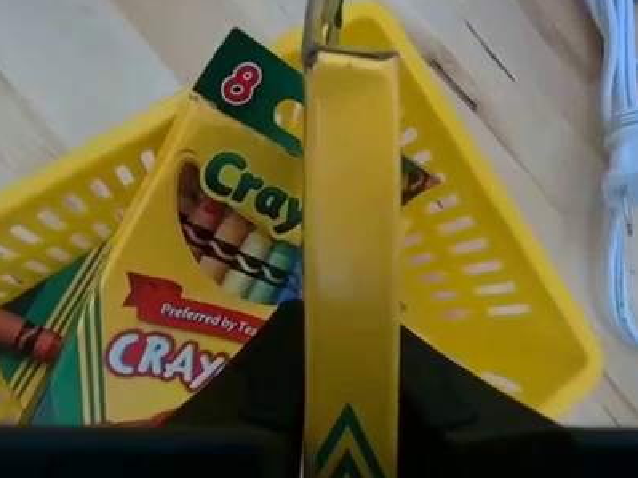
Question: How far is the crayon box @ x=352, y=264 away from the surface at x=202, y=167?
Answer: 68 mm.

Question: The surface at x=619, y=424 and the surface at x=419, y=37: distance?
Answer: 163 mm.

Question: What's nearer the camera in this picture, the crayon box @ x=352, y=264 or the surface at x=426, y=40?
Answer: The crayon box @ x=352, y=264.

